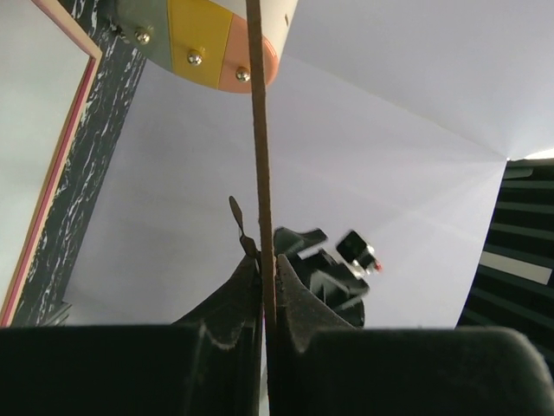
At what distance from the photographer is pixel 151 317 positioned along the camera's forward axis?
0.910 meters

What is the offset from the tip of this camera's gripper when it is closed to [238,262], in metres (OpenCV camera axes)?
(-0.093, 0.116, 0.788)

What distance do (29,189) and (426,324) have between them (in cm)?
95.8

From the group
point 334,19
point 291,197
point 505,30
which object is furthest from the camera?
point 291,197

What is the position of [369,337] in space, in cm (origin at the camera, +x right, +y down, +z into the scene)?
(0.8, 1.1, 3.3)

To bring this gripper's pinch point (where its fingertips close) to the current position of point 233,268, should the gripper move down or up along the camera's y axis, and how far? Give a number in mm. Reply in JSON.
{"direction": "down", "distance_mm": 131}

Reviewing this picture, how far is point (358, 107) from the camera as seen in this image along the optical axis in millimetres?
954

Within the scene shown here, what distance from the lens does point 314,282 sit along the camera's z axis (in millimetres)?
460

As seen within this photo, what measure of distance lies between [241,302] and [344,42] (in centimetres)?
79.3

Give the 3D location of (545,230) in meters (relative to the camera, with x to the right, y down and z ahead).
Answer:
(1.615, 0.138, 2.235)

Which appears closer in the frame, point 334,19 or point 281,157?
point 334,19

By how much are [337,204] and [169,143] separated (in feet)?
1.437

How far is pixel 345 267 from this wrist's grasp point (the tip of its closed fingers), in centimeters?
40.5

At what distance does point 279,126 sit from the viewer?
92.5 cm

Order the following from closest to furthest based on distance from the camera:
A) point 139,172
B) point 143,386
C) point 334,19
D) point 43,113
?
point 143,386 < point 43,113 < point 334,19 < point 139,172

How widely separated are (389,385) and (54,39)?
0.491m

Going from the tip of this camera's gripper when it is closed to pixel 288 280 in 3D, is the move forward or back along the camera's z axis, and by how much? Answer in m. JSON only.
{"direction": "back", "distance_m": 0.040}

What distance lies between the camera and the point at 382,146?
3.175 feet

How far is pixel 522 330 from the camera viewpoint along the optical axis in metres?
2.148

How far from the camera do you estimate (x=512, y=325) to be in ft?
7.311

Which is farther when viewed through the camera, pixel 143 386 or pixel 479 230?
pixel 479 230

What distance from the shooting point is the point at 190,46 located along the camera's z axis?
532mm

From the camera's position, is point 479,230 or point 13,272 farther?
point 479,230

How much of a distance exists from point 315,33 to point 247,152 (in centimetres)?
30.8

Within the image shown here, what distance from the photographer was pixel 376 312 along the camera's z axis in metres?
0.985

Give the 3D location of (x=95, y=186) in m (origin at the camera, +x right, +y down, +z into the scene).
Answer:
(-0.377, -0.044, 0.773)

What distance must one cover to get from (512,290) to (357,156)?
6.403ft
